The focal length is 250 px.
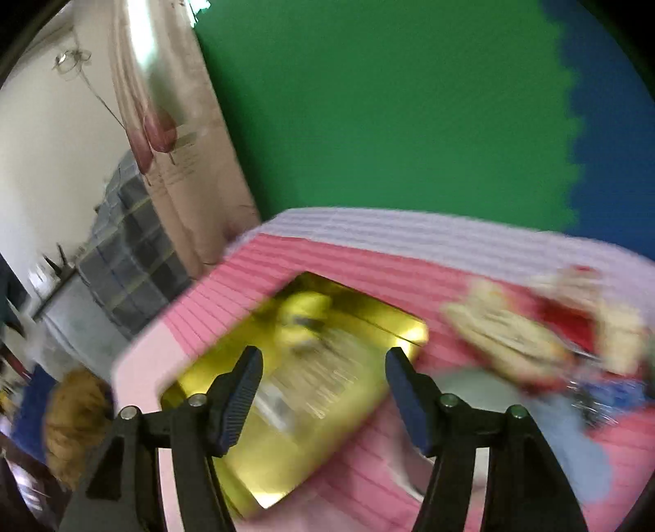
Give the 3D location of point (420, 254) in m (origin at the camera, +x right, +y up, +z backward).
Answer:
(0.139, 0.033, -0.342)

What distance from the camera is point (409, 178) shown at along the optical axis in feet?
1.382

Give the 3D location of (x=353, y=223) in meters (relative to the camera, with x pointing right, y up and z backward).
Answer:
(0.057, 0.103, -0.467)

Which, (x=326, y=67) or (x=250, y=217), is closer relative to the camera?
(x=326, y=67)

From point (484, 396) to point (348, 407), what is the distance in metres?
0.118

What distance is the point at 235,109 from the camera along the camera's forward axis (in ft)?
1.841

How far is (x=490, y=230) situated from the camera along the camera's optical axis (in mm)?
329

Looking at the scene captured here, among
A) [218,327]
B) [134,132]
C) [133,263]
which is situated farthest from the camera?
[133,263]

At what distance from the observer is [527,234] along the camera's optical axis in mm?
294

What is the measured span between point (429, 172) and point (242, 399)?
0.441 meters

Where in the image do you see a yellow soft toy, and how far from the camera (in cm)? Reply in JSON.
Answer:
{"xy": [305, 317], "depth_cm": 25.2}

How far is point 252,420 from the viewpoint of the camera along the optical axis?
21.6 cm

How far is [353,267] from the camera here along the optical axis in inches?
14.42

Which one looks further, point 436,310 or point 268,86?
point 268,86

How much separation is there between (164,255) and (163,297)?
0.501 feet

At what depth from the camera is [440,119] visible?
0.313m

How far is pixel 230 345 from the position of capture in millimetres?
265

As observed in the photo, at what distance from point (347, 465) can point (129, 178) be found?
3.214ft
